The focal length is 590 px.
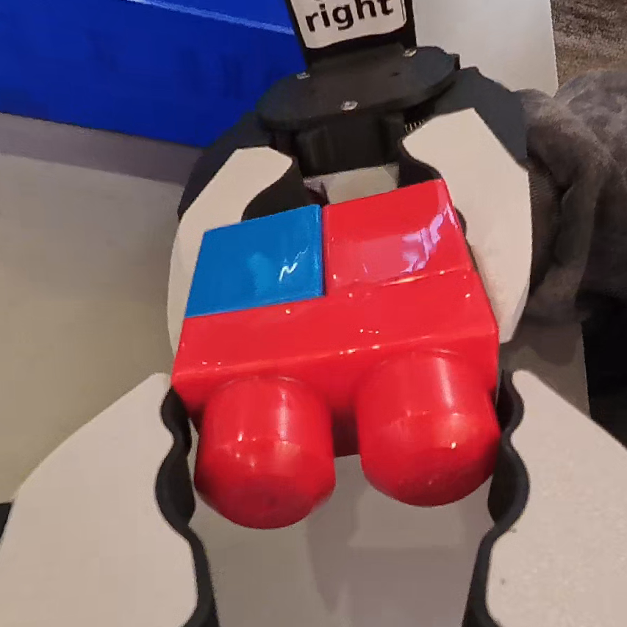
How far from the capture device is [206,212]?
0.190 m

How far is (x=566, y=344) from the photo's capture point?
37.9cm

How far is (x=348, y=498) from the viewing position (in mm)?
310

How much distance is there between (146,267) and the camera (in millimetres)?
371

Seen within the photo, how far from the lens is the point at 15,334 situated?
0.340 m

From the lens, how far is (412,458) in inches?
3.96

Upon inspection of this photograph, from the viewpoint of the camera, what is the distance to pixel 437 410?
0.101 meters
